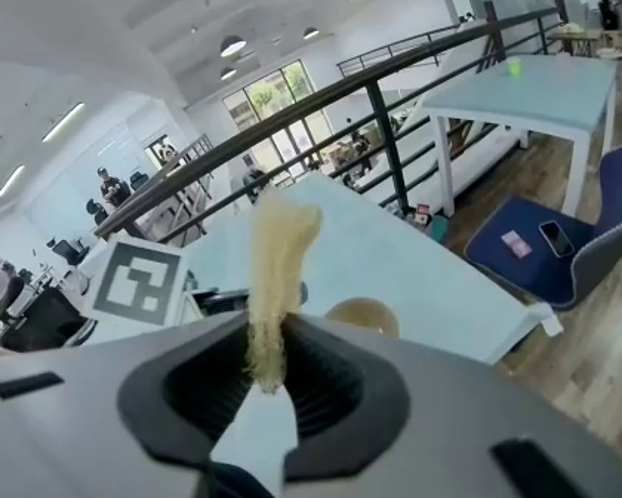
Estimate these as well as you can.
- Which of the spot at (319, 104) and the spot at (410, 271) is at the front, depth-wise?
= spot at (410, 271)
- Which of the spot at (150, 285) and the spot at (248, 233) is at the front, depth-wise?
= spot at (150, 285)
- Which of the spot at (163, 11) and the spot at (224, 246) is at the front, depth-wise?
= spot at (224, 246)
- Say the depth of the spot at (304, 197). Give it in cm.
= 74.6
